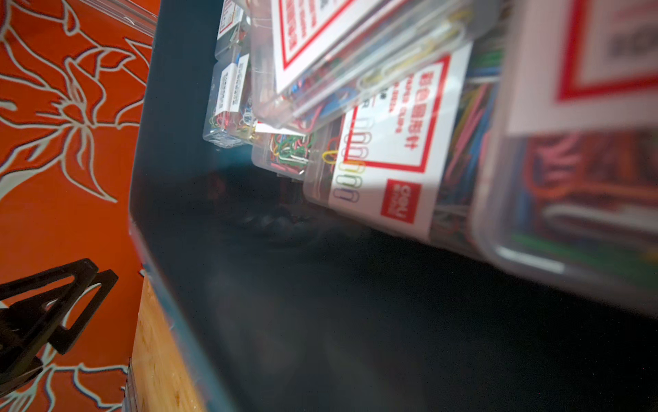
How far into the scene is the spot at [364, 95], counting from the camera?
The spot at [364, 95] sits about 7.2 cm away.
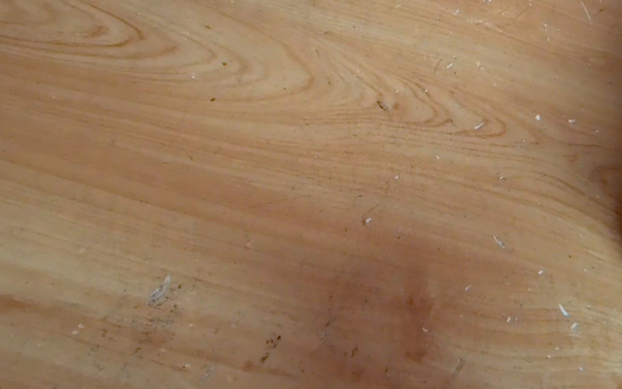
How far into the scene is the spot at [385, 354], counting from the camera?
The spot at [385, 354] sits about 18.3 cm away.
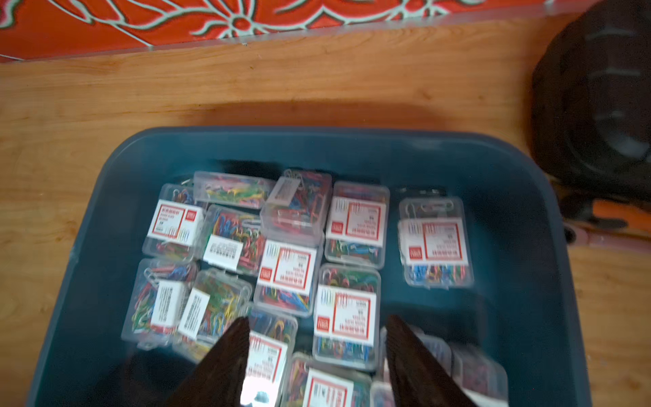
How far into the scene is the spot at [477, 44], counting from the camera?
The spot at [477, 44] sits about 26.0 cm away.
